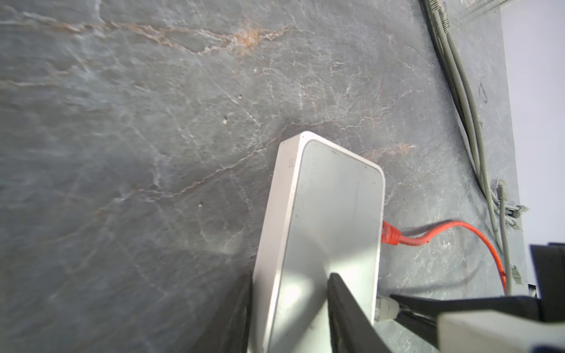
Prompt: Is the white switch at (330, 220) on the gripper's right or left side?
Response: right

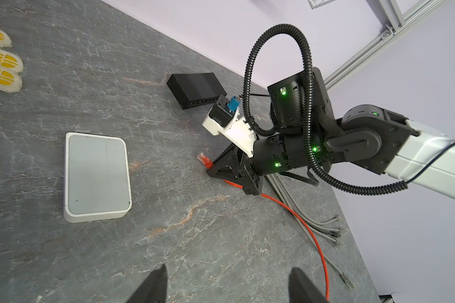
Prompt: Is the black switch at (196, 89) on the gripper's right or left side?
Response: left

